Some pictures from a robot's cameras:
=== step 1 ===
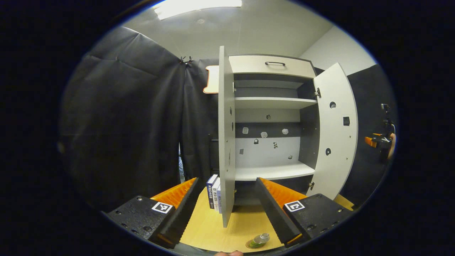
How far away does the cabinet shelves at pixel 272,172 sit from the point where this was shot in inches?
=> In camera coordinates, the cabinet shelves at pixel 272,172 have a depth of 21.6 inches.
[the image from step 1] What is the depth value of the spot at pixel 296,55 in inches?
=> The distance from the camera to the spot at pixel 296,55 is 58.7 inches.
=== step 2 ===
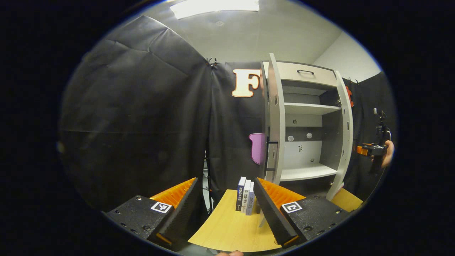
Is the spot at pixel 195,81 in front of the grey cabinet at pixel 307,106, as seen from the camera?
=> nope
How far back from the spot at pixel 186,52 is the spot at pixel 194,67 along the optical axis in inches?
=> Measured from the camera, the spot at pixel 194,67 sits behind the spot at pixel 186,52 by 4.4 inches.
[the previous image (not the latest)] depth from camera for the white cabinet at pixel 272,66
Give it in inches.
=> The distance from the camera to the white cabinet at pixel 272,66 is 18.8 inches.
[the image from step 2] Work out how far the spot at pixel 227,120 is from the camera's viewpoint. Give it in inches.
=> The spot at pixel 227,120 appears at a camera distance of 36.0 inches.
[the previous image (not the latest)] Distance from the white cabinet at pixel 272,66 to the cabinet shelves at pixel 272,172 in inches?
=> The estimated distance from the white cabinet at pixel 272,66 to the cabinet shelves at pixel 272,172 is 25.7 inches.
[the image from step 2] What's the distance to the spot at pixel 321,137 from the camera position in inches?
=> The spot at pixel 321,137 is at a depth of 25.4 inches.
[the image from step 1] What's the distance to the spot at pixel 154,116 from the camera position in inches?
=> The distance from the camera to the spot at pixel 154,116 comes out to 22.1 inches.
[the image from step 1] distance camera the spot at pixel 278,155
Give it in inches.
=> Looking through the camera, the spot at pixel 278,155 is about 28.9 inches away.
